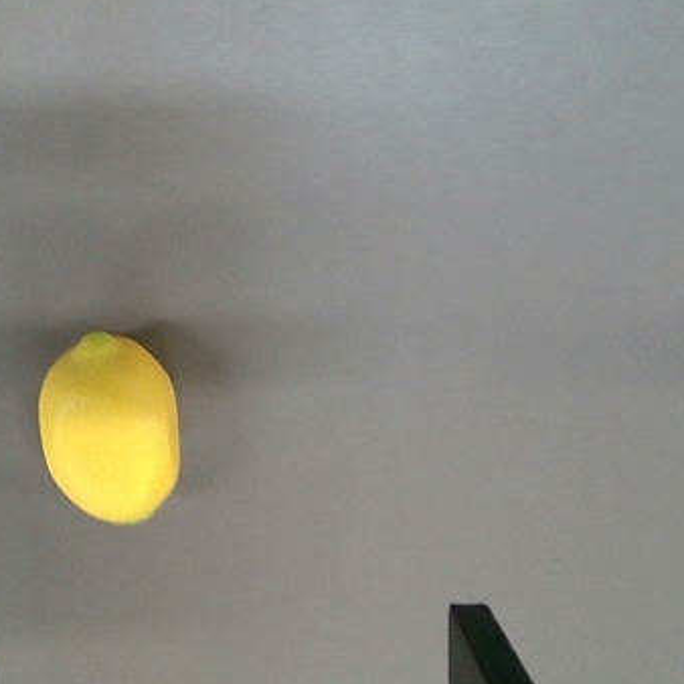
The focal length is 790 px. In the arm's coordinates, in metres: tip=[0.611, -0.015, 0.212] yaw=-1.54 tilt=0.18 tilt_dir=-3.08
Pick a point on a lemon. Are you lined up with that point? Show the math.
Lemon: pixel (110, 421)
Where the gripper would land: (239, 326)
Error right in the picture ~ -0.054 m
Error up in the picture ~ -0.025 m
Picture right, in the arm's axes = (cos(yaw), sin(yaw)) = (cos(-1.54), sin(-1.54)) = (0.031, -1.000)
Picture up, in the arm's axes = (-sin(yaw), cos(yaw)) = (1.000, 0.031)
Move = error right * picture right + error up * picture up = -0.054 * (0.031, -1.000) + (-0.025) * (1.000, 0.031) = (-0.027, 0.053) m
Goal = tip + move = (0.611, -0.015) + (-0.027, 0.053) = (0.584, 0.038) m
Distance to move = sqrt((-0.027)**2 + 0.053**2) = 0.059 m
Lined up (within 0.02 m)? 0.059 >= 0.02, so no
